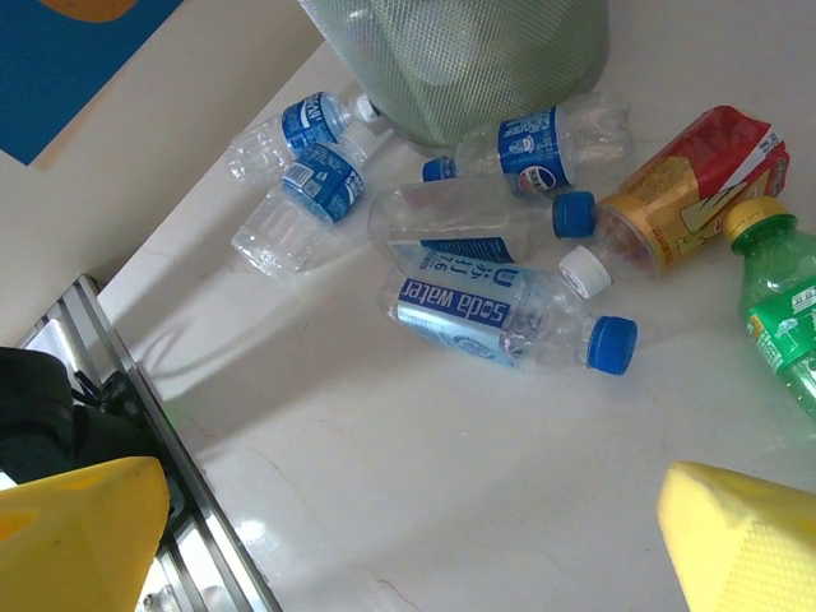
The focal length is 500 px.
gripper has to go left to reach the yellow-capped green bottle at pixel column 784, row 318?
Nope.
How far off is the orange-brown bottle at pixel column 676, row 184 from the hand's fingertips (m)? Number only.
0.261
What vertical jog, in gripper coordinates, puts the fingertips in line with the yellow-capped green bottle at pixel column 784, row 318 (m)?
down: 0.037
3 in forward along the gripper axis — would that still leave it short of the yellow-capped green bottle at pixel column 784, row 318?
Yep.
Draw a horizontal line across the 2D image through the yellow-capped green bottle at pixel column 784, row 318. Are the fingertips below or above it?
Below.
